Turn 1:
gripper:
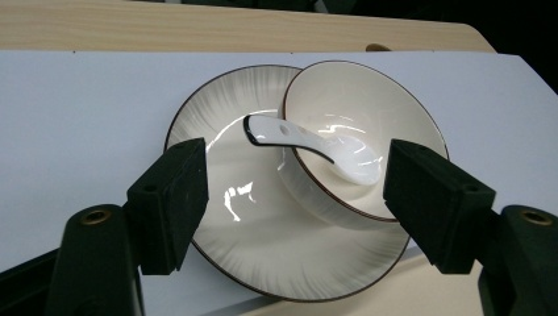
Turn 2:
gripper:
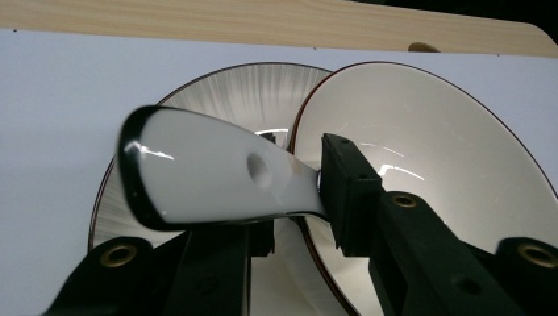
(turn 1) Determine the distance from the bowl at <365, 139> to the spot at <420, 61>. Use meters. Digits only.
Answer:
0.203
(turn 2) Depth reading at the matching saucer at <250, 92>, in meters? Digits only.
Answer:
0.167
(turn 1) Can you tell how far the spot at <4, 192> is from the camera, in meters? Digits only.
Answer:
0.171
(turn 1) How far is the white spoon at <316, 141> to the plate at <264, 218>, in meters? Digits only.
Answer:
0.069
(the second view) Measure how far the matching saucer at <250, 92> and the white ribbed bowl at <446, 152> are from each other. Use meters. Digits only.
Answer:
0.108
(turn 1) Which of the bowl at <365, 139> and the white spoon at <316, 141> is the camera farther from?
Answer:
bowl
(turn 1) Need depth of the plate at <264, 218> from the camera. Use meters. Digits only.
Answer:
0.198
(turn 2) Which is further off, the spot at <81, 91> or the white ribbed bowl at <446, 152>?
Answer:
spot at <81, 91>
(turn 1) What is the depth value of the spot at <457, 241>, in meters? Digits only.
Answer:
0.075
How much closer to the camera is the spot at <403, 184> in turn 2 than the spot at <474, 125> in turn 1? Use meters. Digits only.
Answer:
0.178
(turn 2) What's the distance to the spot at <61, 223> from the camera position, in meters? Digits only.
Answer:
0.131
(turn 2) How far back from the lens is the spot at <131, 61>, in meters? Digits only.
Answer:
0.183
